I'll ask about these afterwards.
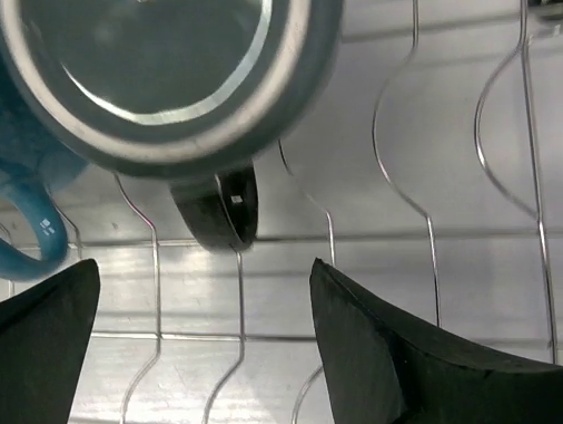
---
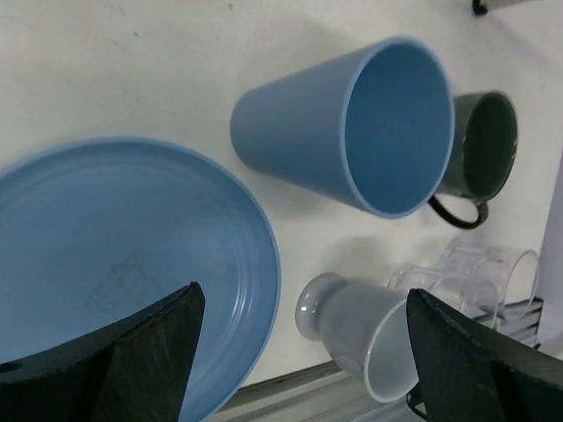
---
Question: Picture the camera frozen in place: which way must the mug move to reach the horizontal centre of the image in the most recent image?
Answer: left

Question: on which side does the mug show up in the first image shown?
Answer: left

